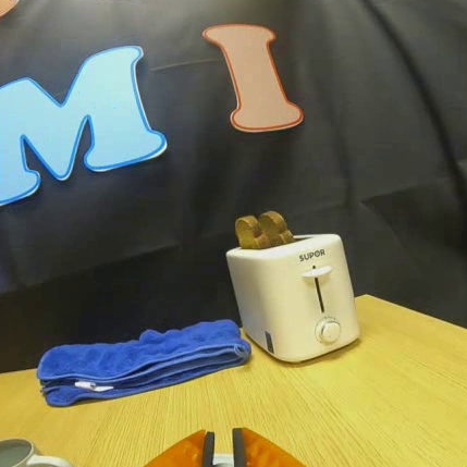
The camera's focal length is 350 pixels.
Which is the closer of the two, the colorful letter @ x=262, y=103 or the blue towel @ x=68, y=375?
blue towel

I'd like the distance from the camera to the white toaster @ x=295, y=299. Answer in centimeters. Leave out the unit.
43.1

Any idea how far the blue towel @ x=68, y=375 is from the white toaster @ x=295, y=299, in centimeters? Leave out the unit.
36.2

